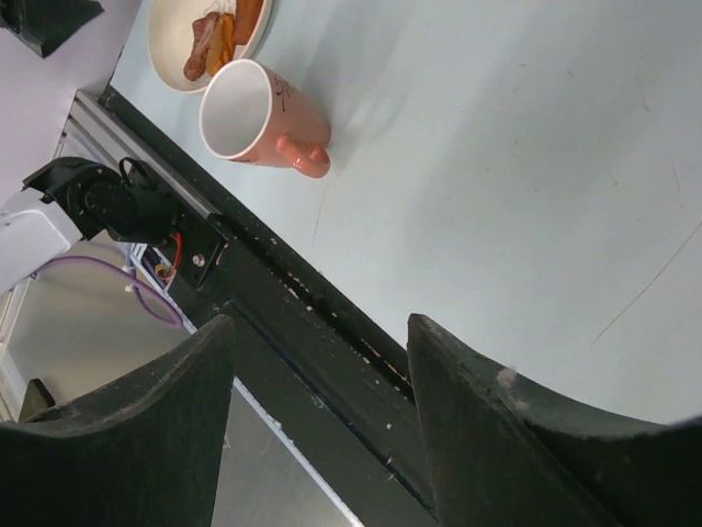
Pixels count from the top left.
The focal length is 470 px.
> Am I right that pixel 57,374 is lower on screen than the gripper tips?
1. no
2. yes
2. yes
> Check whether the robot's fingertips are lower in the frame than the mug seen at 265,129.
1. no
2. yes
2. yes
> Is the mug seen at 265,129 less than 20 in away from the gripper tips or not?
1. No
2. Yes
2. Yes
